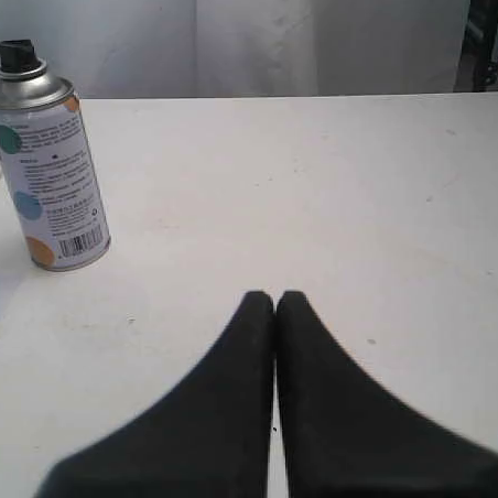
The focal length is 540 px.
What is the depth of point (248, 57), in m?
0.819
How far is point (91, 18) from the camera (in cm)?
82.8
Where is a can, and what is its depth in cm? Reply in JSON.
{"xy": [31, 106], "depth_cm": 34.4}
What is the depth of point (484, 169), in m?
0.534
